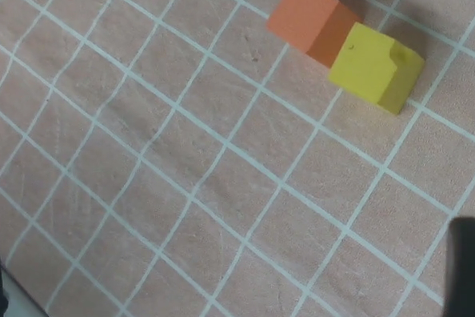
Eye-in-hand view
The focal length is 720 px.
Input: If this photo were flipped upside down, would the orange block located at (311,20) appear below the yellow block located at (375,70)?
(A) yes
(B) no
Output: A
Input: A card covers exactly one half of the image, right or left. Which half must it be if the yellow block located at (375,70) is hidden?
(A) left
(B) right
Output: B
